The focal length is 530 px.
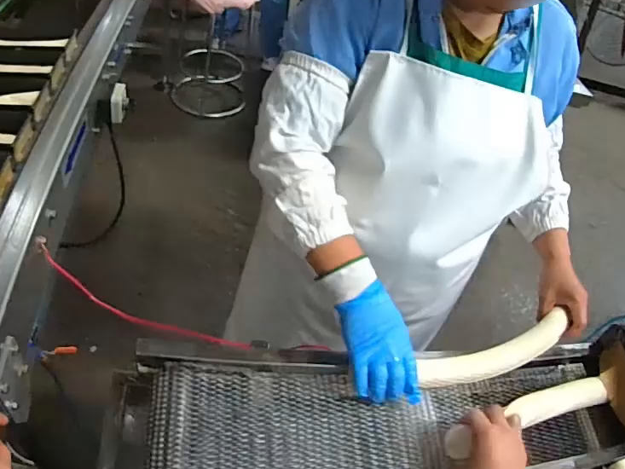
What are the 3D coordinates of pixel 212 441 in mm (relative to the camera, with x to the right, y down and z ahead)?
(-110, 247, 580)

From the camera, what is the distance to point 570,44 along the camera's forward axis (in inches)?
25.95

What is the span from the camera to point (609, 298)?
217.2 centimetres

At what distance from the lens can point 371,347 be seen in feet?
2.041

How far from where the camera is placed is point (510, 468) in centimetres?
53.0

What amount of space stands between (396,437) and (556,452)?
0.883 ft

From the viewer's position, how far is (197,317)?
1.786 meters

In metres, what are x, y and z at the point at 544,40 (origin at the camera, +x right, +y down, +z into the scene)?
(0.330, -0.254, 0.641)

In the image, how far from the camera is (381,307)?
2.123 feet

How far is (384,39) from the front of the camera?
591 mm

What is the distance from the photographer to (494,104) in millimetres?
626

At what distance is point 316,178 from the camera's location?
63.3cm

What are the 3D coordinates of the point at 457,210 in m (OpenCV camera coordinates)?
(0.195, -0.028, 0.685)
